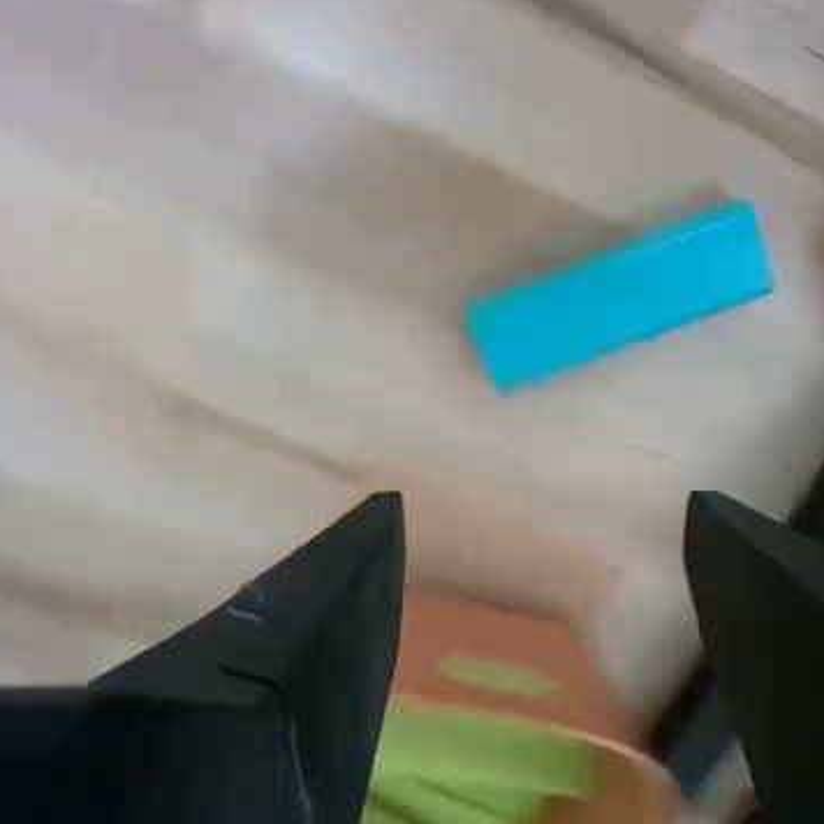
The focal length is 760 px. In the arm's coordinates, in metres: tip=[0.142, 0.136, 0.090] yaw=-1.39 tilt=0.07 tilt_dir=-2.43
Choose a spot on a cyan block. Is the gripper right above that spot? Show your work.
Cyan block: pixel (619, 297)
Where the gripper would land: (519, 329)
Gap right in the picture ≈ 0.026 m
Gap up in the picture ≈ 0.008 m
Picture right, in the arm's axes = (cos(yaw), sin(yaw)) = (cos(-1.39), sin(-1.39)) = (0.180, -0.984)
Picture up, in the arm's axes = (-sin(yaw), cos(yaw)) = (0.984, 0.180)
Move = gap right × picture right + gap up × picture up = 0.026 × (0.180, -0.984) + 0.008 × (0.984, 0.180) = (0.013, -0.024) m
Target = tip + move = (0.142, 0.136) + (0.013, -0.024) = (0.155, 0.112) m
Distance to move = √(0.013² + (-0.024)²) = 0.027 m
Lined up (within 0.02 m)? 0.027 ≥ 0.02, so no
